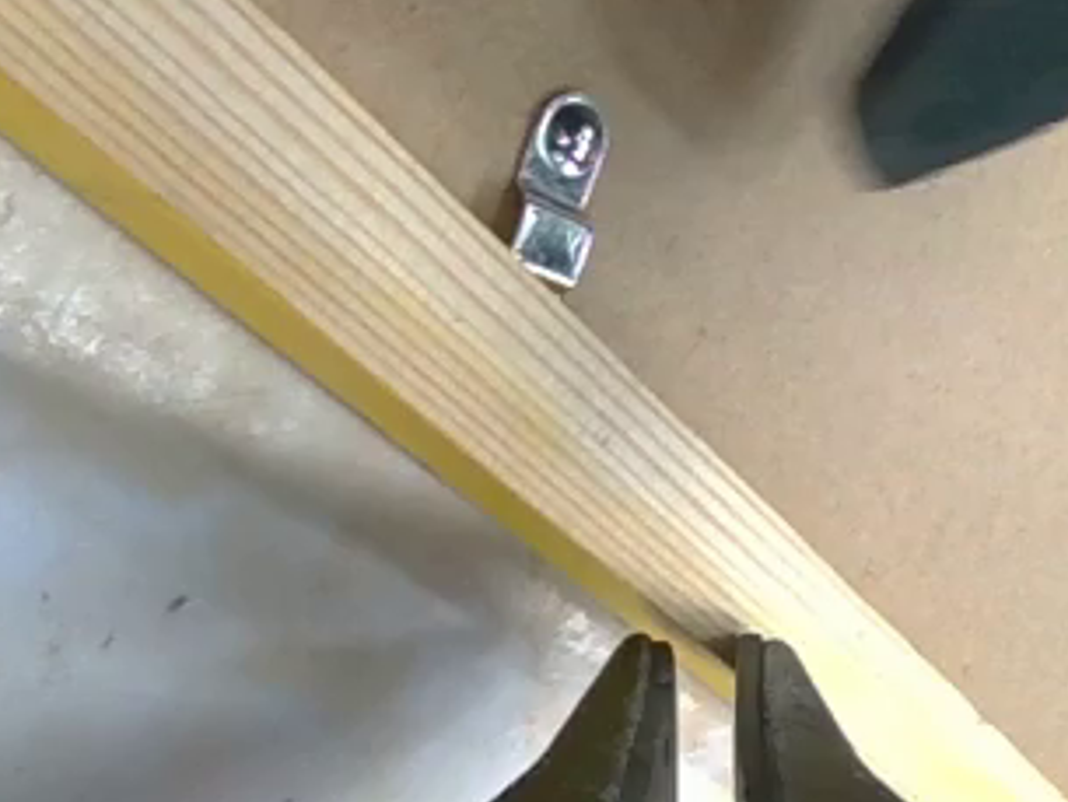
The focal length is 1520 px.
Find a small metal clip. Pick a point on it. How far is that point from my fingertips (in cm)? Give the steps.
Where the fingertips would meet: pixel (704, 684), depth ≈ 14.9 cm
Small metal clip: pixel (562, 155), depth ≈ 13.7 cm
Ahead = object depth - fingertip depth = 13.7 - 14.9 = -1.2 cm
Right of the fingertips ≈ -1.3 cm
Down from the fingertips ≈ -4.9 cm
Straight-line distance = sqrt(ahead^2 + right^2 + down^2) = sqrt((-1.2)^2 + (-1.3)^2 + (-4.9)^2) = 5.2 cm
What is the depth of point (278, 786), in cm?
14.0
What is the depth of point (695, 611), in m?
0.151
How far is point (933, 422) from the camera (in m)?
0.179
